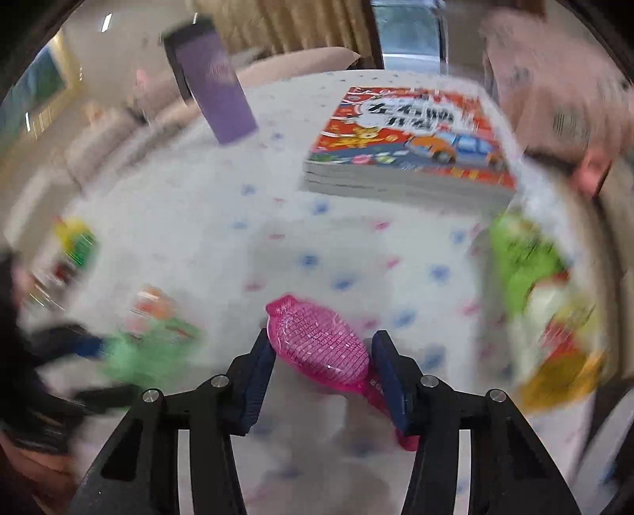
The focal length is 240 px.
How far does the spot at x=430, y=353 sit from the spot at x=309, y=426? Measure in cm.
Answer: Just about 7.4 cm.
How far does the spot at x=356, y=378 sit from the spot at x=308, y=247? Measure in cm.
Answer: Just about 9.4 cm.
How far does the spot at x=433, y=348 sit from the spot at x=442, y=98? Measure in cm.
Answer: Just about 25.9 cm.
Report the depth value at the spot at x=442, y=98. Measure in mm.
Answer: Looks like 196 mm.
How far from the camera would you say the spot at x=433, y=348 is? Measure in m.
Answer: Approximately 0.116 m.
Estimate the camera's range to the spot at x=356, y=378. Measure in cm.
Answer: Depth: 10.2 cm.
